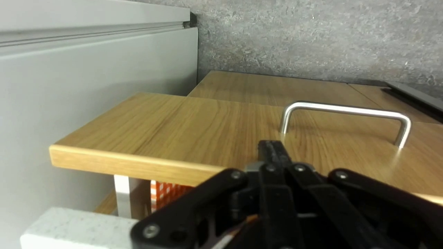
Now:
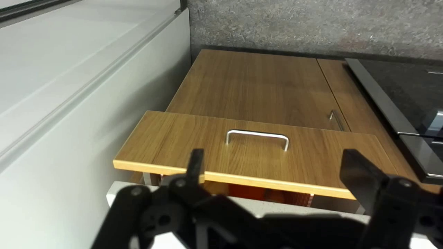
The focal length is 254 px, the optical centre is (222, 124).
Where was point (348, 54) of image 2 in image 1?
[381, 82]
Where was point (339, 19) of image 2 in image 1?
[368, 43]
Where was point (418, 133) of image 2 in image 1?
out of view
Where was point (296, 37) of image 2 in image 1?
[319, 63]
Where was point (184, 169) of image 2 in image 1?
[204, 167]
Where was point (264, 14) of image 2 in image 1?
[282, 36]
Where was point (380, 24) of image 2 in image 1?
[415, 49]
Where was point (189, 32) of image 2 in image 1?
[197, 54]
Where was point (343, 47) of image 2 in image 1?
[373, 74]
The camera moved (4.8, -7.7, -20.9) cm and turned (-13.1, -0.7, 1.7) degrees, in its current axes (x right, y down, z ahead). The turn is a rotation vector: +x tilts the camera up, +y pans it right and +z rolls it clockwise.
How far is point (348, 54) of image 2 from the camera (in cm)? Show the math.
Same point in image 1: (381, 82)
Lens distortion: small
Without the rotation = (381, 82) rotated by (13.1, 0.7, -1.7) degrees = (394, 13)
Disparity in x = 394 - 348 = 46 px
Pixels from centre = 394 - 222 = 172 px
Depth = (focal length × move right - pixels from centre × move ahead) / disparity = (254 × 4.8 - 172 × (-20.9)) / 46 = (1219.2 - (-3594.8)) / 46 = 4814 / 46 = 104.7 cm
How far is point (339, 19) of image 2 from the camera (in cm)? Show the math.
Same point in image 1: (368, 43)
Lens distortion: small
Without the rotation = (368, 43) rotated by (13.1, 0.7, -1.7) degrees = (385, -33)
Disparity in y = -33 - 19 = -52 px
Pixels from centre = -33 - 124 = -157 px
Depth = (focal length × move down - pixels from centre × move ahead) / disparity = (254 × (-7.7) - (-157) × (-20.9)) / (-52) = (-1955.8 - 3281.3) / (-52) = -5237.1 / (-52) = 100.7 cm
